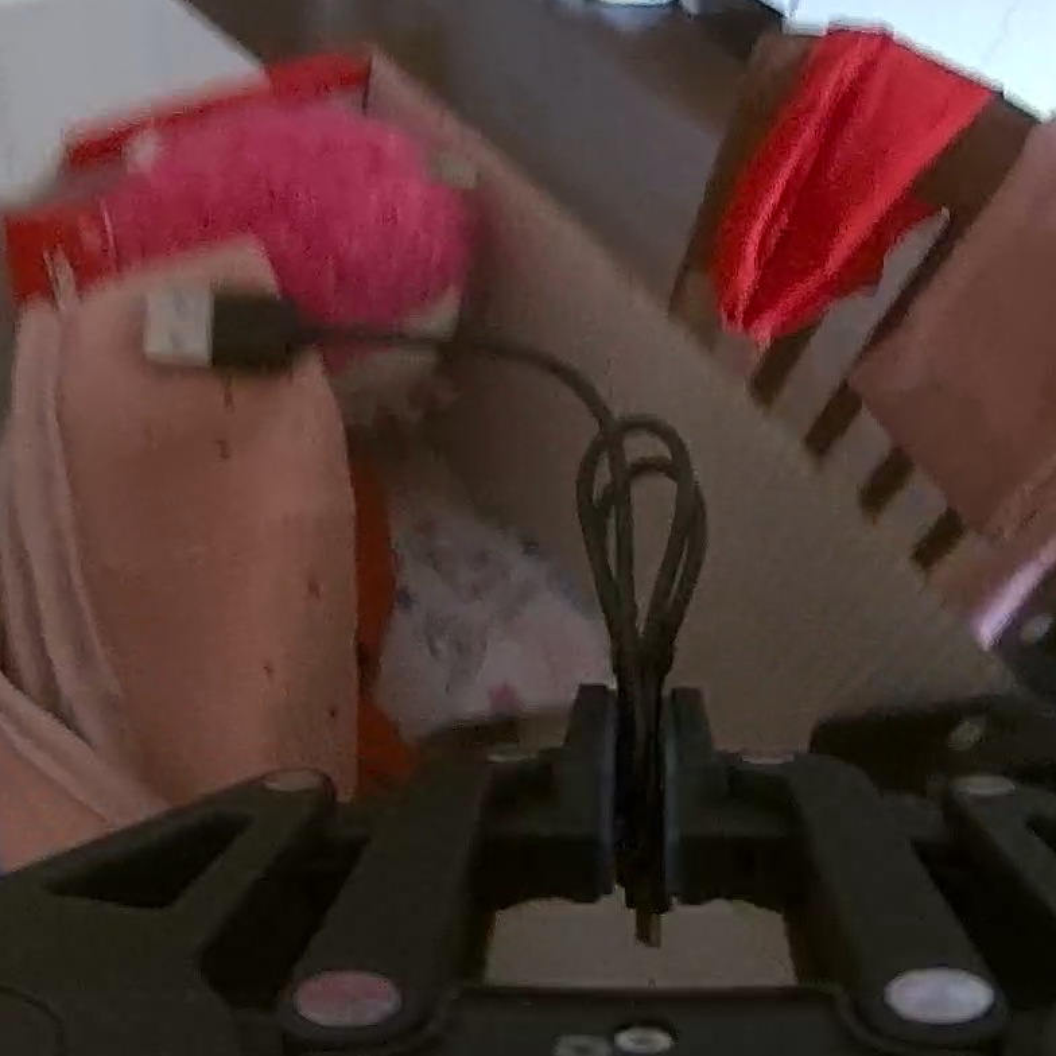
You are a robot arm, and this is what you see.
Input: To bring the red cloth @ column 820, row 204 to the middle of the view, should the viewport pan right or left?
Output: Right.
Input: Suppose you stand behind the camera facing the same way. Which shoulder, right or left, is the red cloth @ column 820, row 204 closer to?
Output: Right.
